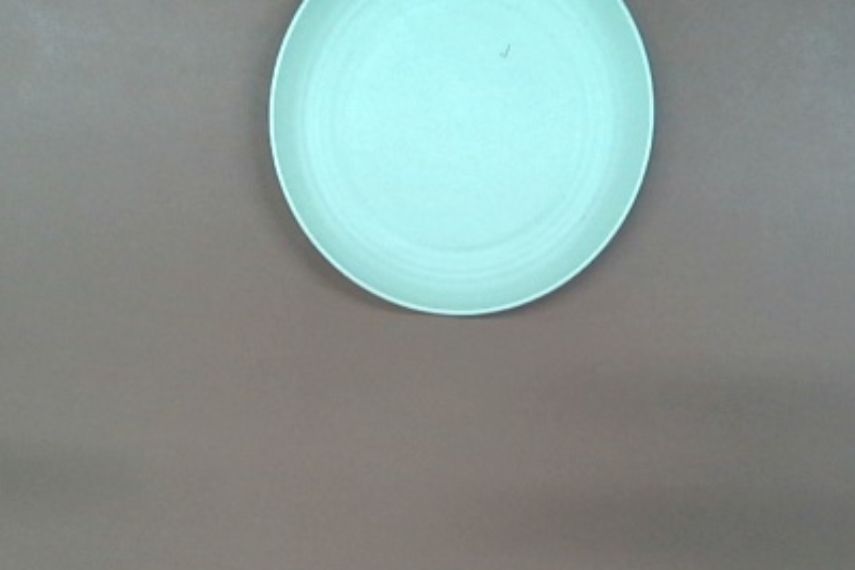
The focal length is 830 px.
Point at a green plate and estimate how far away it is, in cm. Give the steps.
Location: (461, 101)
Opposite edges: (271, 113), (652, 113)
Size in pixels = 652 - 271 = 381 px
Actual size ~ 22.5 cm
Depth = focal length * actual size / size in pixels = 830 * 22.5 / 381 = 49.0 cm
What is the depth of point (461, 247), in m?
0.522
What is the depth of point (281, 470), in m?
0.566
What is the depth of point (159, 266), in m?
0.530
